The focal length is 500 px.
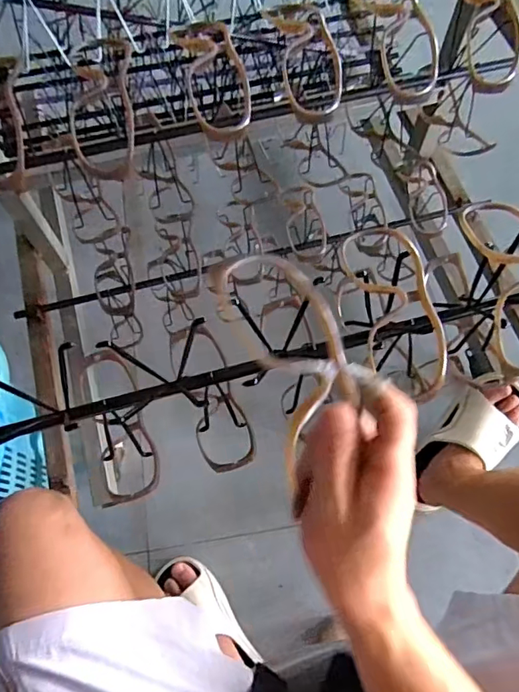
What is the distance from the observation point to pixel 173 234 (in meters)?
0.681

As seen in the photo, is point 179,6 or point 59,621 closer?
point 59,621

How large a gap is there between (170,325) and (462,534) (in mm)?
541

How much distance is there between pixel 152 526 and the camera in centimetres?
75.2

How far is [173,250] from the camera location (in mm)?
686

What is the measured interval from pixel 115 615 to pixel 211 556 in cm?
35.9

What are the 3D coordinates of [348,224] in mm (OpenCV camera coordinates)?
(128, -175, 726)

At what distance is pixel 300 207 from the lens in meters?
0.700

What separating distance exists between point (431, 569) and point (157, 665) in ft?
1.599

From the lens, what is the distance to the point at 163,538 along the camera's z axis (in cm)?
75.2

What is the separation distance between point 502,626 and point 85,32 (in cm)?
80.9

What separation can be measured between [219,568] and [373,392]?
0.589 m

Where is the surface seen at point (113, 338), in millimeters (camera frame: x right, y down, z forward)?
(-219, -11, 753)

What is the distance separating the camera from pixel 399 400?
0.273m

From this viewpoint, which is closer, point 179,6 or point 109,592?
point 109,592

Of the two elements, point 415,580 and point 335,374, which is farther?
point 415,580

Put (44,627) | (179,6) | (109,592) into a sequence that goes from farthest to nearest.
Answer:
1. (179,6)
2. (109,592)
3. (44,627)

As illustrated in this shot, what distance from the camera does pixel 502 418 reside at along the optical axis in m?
0.724

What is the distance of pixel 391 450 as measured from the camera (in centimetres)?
26.8

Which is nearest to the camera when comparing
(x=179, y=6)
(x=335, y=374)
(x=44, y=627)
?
(x=335, y=374)

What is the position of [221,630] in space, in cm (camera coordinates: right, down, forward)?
(-5.0, 37.0, 65.4)

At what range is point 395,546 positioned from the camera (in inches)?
10.59

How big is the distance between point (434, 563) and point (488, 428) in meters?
0.221
